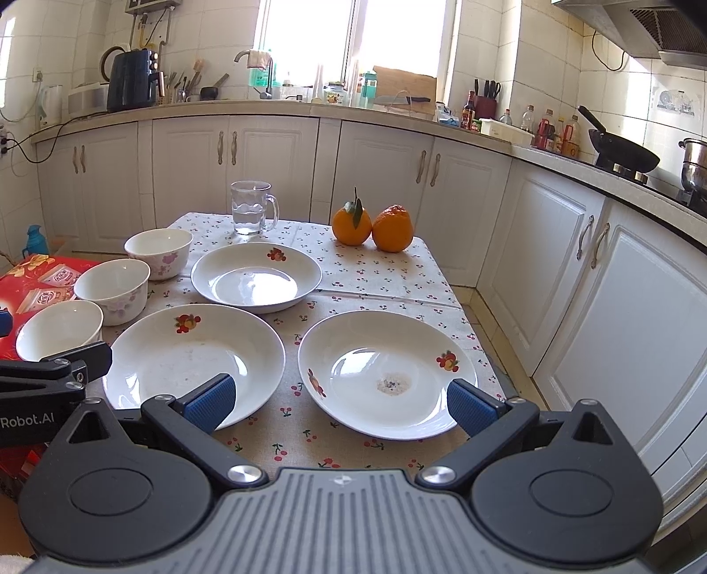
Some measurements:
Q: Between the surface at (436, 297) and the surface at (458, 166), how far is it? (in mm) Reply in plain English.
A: roughly 988mm
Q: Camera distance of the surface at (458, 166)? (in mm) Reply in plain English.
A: It's about 1250mm away.
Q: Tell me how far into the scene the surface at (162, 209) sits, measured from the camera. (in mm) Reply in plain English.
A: Close to 1332mm.
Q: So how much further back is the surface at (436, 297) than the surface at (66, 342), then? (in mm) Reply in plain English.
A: The surface at (436, 297) is 245mm farther back.
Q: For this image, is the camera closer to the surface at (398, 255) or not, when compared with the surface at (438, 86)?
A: Yep
